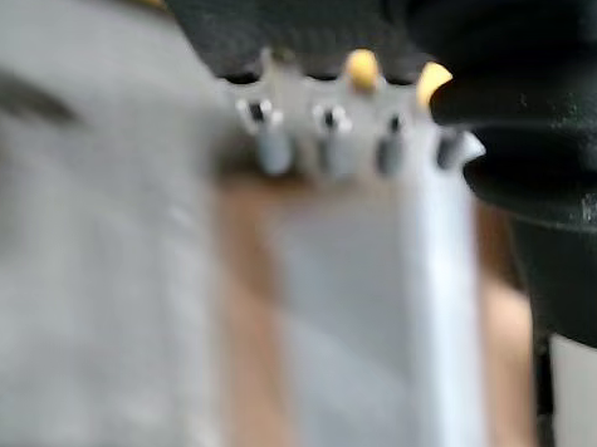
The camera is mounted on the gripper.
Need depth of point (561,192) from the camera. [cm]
5.9 cm
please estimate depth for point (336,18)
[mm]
89 mm
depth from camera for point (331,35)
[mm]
99 mm
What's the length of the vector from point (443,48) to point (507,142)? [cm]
2.2 cm
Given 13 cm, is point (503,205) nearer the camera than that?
yes
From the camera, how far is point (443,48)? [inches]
2.8 in
